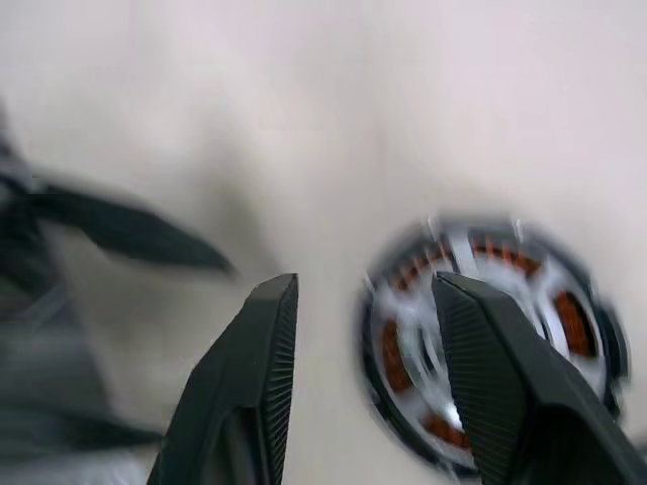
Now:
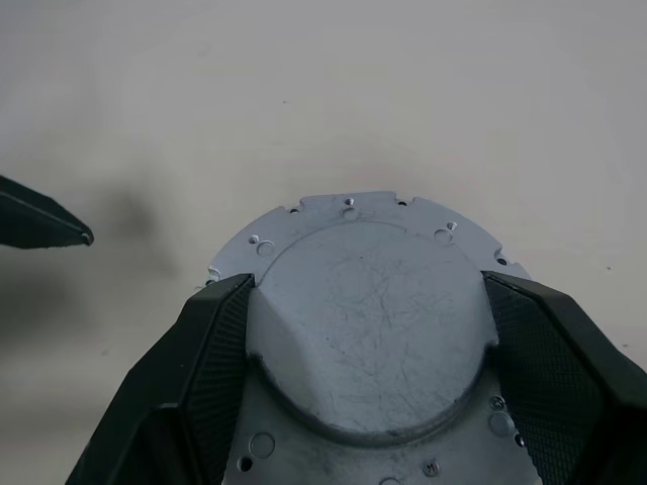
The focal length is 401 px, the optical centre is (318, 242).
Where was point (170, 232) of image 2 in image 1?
[290, 215]
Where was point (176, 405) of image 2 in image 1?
on the gripper
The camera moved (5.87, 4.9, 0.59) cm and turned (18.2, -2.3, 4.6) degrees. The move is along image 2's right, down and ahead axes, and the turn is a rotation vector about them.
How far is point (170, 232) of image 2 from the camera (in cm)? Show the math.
Same point in image 1: (290, 215)
Lens distortion: small
Corrected for the turn = (290, 215) rotated by (-18.2, 2.3, -4.6) degrees = (309, 346)
Parallax in x = 309 - 170 = 139 px
Pixels from centre = 309 - 318 = -9 px
Depth = (focal length * move right - pixels from centre * move ahead) / parallax = (401 * 5.87 - (-9) * 0.59) / 139 = (2353.87 - (-5.31)) / 139 = 2359.18 / 139 = 17.0 cm
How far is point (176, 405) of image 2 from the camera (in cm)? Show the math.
Same point in image 1: it moves with the camera, so can't triangulate
Depth ≈ 5.7 cm
